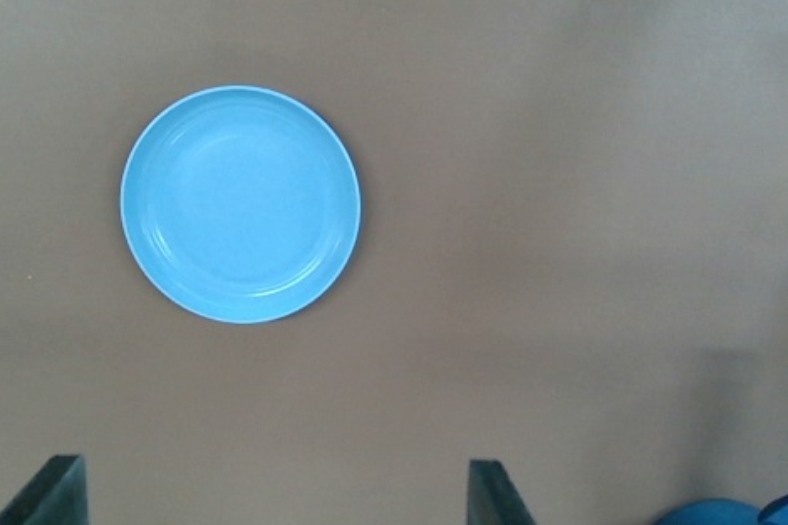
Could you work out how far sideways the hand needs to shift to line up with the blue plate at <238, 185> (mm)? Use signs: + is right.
-60
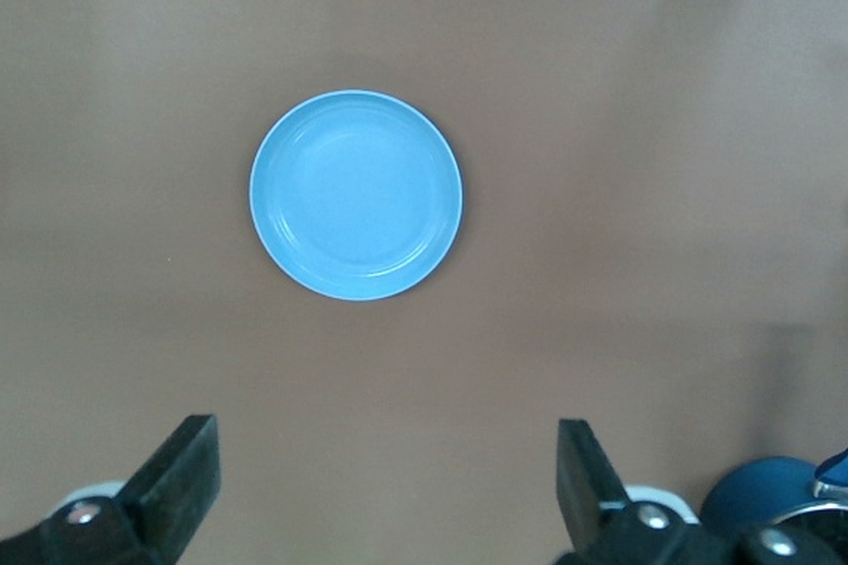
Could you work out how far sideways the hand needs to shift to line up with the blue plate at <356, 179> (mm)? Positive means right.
-57
